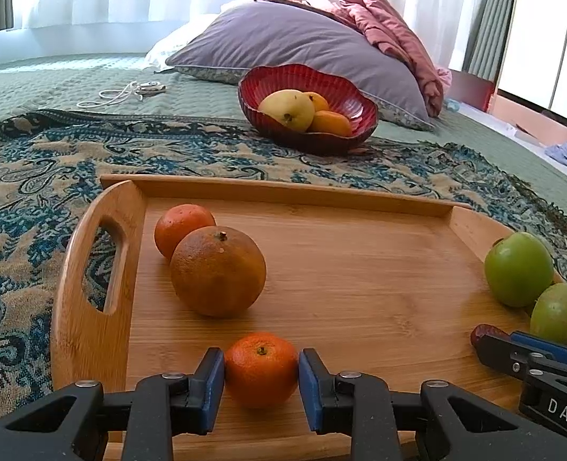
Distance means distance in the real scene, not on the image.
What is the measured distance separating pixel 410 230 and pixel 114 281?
25.8 cm

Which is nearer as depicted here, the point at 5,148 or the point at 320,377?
the point at 320,377

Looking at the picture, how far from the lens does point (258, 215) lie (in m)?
0.324

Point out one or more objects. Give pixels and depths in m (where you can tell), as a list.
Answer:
- dark red date (481,333): 0.219 m
- wooden tray (372,257): 0.299 m
- red bowl (353,106): 0.614 m
- small mandarin (260,368): 0.154 m
- cord (122,93)
- purple pillow (297,44): 0.907 m

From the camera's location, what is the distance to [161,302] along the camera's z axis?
0.707 ft

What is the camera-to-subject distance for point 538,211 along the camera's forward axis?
1.730ft

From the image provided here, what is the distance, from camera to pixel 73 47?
1.349 meters

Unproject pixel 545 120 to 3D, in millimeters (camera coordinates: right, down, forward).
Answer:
(1044, -456, 1286)

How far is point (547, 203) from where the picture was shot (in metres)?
0.562

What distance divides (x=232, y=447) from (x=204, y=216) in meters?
0.146

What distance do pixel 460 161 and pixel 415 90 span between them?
1.096 ft

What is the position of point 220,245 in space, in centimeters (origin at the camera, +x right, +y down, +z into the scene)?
(-3.2, 0.7, 19.8)

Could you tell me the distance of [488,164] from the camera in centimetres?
64.9

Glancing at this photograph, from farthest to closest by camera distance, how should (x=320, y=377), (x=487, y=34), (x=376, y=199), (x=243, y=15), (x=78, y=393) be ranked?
(x=487, y=34) > (x=243, y=15) > (x=376, y=199) > (x=320, y=377) > (x=78, y=393)

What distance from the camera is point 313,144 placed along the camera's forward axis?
524 mm

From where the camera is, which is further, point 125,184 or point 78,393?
point 125,184

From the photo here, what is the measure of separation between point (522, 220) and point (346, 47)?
66.3 cm

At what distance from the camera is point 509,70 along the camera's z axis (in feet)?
4.829
